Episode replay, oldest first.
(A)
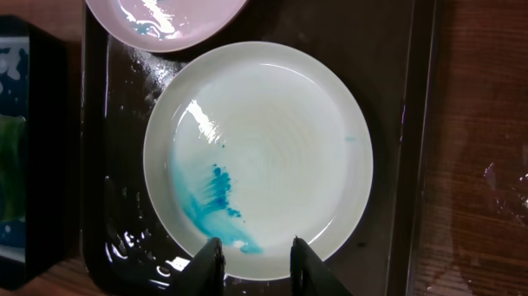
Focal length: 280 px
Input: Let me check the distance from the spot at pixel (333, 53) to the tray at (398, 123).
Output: 7.2 centimeters or so.
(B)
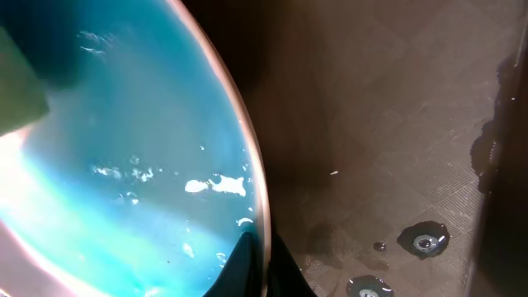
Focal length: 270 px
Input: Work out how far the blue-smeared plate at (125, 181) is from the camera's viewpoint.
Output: Its depth is about 10.4 centimeters.
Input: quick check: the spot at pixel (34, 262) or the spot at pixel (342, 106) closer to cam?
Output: It's the spot at pixel (342, 106).
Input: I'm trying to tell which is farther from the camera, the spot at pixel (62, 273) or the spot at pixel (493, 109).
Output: My answer is the spot at pixel (62, 273).
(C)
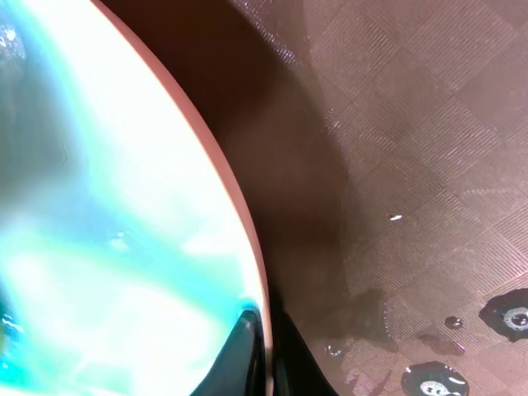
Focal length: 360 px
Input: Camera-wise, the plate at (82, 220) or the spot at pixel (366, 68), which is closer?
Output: That's the spot at pixel (366, 68).
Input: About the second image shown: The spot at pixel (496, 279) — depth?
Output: The spot at pixel (496, 279) sits about 7.9 centimeters away.
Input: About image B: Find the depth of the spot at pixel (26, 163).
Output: It's 12.0 centimeters away.
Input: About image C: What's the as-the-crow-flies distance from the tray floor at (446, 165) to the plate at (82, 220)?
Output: 9.4 centimeters
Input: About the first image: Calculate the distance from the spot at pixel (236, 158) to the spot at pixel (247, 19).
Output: Roughly 11.8 centimeters.
